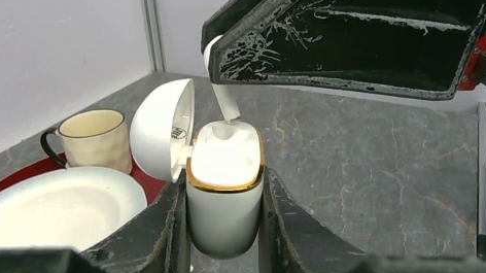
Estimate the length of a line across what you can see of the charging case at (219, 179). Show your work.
True size ≈ 5.2 cm
Opposite edges: (155, 88), (256, 231)
Size in pixels = sqrt((256 - 155)^2 + (231 - 88)^2) = 175 px
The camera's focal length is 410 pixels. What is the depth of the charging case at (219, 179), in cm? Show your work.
Depth = focal length * true size / size in pixels = 410 * 5.2 / 175 = 12.2 cm
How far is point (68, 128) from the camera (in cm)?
55.0
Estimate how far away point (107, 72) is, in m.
0.907
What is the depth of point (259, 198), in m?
0.114
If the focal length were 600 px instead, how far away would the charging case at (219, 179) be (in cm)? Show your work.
Depth = focal length * true size / size in pixels = 600 * 5.2 / 175 = 17.8 cm
